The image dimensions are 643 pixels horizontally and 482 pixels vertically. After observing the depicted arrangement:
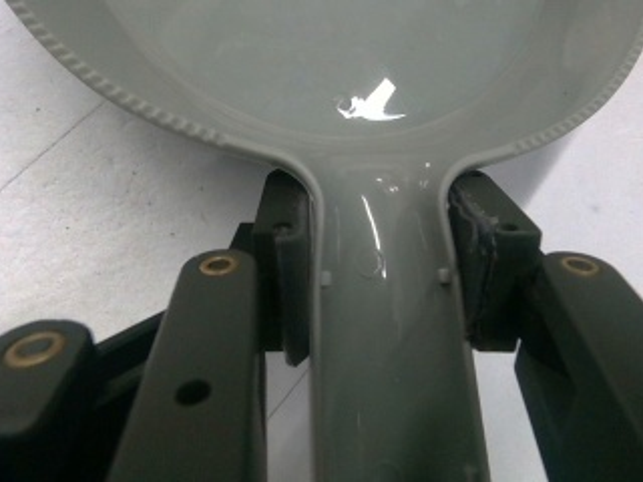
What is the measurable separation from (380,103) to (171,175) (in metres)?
0.061

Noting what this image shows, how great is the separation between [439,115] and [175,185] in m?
0.076

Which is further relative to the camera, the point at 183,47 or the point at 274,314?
the point at 183,47

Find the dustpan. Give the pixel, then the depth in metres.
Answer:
(362, 91), 0.122 metres

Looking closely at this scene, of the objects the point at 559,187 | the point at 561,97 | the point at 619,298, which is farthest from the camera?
the point at 559,187

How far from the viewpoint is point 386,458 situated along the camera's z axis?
2.94 inches

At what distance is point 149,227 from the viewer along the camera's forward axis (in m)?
0.120

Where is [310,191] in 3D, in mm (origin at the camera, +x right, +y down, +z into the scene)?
(-2, -10, 93)

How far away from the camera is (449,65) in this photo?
12.5 centimetres

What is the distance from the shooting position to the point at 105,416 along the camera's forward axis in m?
0.063

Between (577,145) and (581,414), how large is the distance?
11.0cm

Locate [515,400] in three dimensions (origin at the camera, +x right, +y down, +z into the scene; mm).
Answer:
(56, 46, 123)

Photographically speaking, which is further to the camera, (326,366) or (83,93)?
(83,93)

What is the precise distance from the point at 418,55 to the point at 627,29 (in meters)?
0.055

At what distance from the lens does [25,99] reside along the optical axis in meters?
0.123

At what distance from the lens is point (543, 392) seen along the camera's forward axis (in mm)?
72

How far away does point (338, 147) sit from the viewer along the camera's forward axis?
113 millimetres

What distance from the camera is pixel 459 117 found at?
0.119 metres
